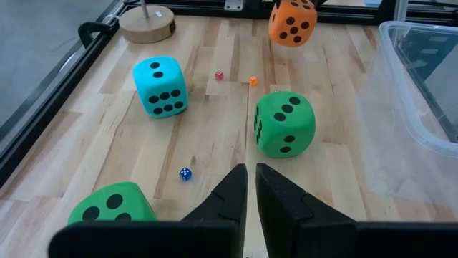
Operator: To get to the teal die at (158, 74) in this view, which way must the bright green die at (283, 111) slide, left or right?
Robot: left
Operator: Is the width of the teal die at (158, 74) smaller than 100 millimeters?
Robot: Yes.
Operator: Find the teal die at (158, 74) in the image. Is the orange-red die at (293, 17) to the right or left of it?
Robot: right
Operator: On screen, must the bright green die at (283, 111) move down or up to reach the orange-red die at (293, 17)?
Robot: up
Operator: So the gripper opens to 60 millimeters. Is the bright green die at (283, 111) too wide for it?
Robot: Yes.
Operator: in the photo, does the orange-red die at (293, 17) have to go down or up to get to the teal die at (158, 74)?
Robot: down
